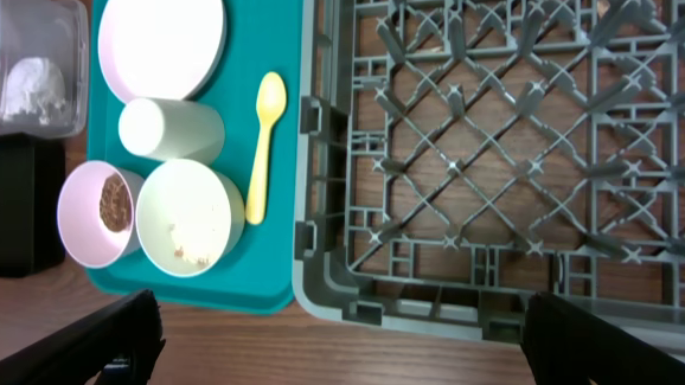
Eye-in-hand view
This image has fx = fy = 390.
Relative to the end effector, the cup at (170, 129) falls on the left.
The in-plane displacement between the gripper axis and the grey dish rack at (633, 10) amounts to 188 mm right and 63 mm up.
The separation between the fingertips and the yellow spoon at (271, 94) measures 337 mm.
Moving straight along its axis, the tool tip reaches the level of the grey dish rack after 196 mm.
Seen from the camera, the cup at (170, 129) lies at a depth of 368 mm.
